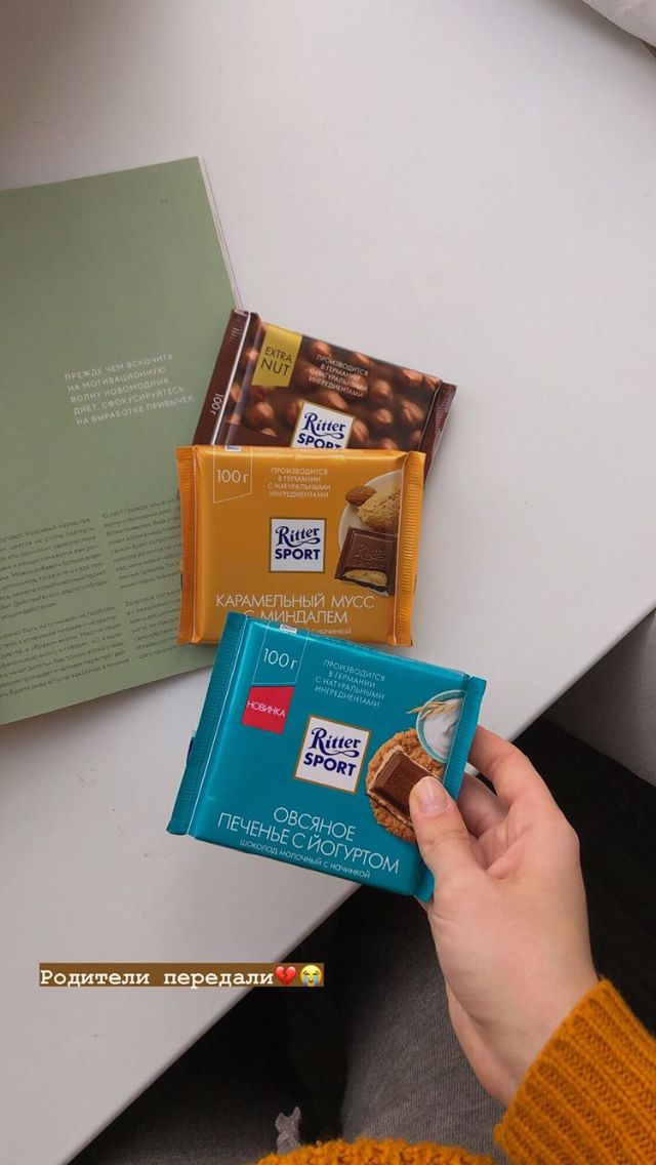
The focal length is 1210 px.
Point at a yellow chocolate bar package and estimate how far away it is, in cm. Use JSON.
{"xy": [300, 538], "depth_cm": 58.1}
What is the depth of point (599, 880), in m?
0.782
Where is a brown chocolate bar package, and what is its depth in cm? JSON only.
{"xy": [315, 395], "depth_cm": 58.6}
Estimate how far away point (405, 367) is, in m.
0.593
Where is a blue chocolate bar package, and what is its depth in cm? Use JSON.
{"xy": [323, 752], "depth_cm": 52.9}
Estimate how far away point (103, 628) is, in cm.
58.7
